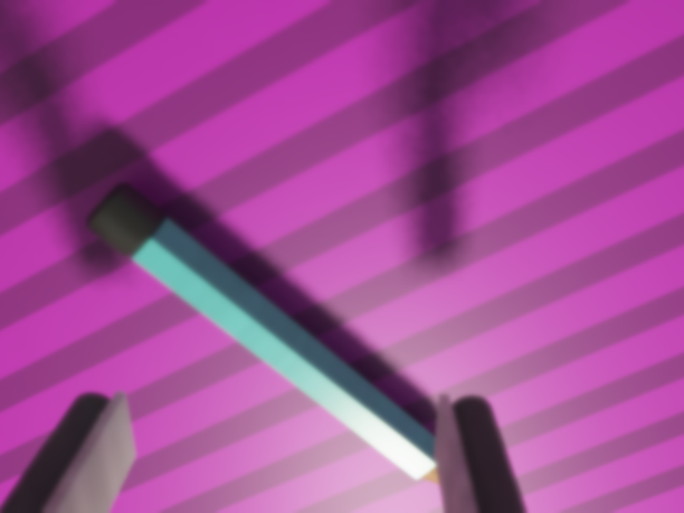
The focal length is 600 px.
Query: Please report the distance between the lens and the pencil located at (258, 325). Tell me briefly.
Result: That's 9.6 cm.
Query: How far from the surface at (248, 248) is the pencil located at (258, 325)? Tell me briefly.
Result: Close to 1.3 cm.
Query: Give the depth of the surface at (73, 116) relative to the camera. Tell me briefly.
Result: Roughly 9.0 cm.
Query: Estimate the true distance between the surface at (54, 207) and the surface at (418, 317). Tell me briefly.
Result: About 6.3 cm apart.
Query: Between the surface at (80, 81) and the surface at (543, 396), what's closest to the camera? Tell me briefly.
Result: I'd say the surface at (80, 81).
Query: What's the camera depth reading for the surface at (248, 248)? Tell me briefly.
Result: Looks like 10.0 cm.
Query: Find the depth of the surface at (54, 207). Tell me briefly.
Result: Looks like 9.6 cm.
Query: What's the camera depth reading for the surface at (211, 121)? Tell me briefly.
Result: Approximately 9.1 cm.
